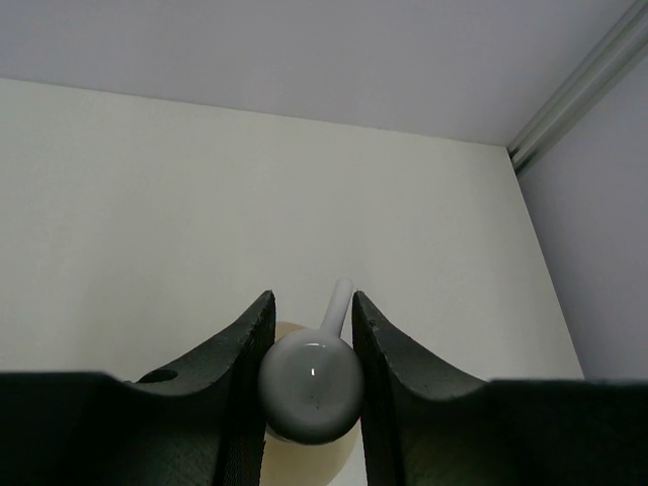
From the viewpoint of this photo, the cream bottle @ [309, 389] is 10.1 cm away.
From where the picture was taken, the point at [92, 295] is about 32.6 cm away.
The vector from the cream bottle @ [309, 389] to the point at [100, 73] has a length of 44.7 cm.
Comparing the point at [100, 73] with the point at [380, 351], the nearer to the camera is the point at [380, 351].
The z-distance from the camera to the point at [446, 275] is 41.1 cm.
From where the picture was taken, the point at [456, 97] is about 46.2 cm away.
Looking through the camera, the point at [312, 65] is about 41.7 cm away.
